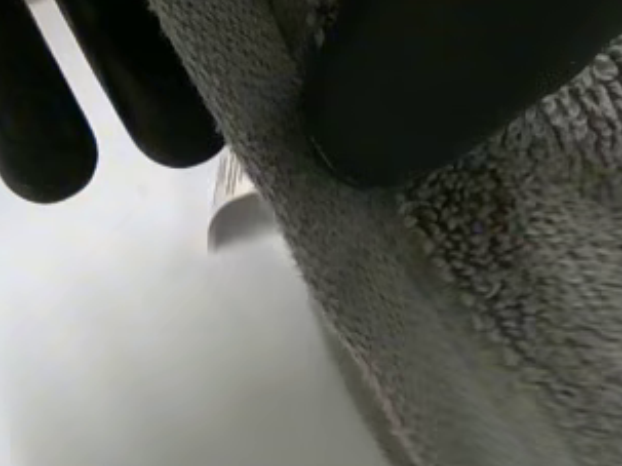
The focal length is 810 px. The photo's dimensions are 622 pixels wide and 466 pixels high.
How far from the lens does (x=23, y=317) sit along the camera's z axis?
11.87 inches

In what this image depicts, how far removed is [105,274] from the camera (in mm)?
302

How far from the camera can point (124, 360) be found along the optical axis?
0.260 metres

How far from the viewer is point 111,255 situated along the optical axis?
31.0 cm
